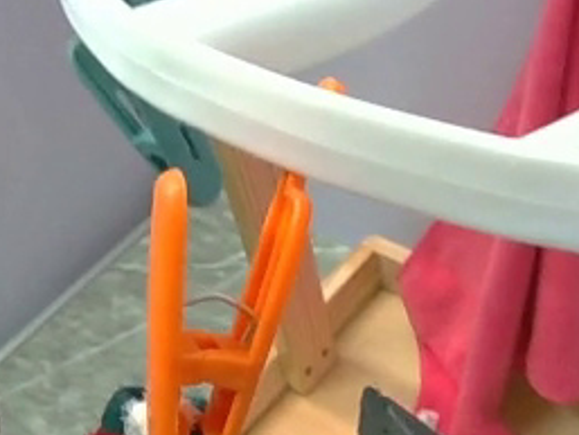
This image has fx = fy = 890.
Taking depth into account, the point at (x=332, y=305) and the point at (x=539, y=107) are 287 mm apart.
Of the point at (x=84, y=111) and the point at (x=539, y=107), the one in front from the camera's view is the point at (x=539, y=107).
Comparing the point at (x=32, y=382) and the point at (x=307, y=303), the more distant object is the point at (x=32, y=382).
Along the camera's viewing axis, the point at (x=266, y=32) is 186 mm out.
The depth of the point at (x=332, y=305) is 718 mm.
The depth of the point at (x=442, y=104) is 639 mm.
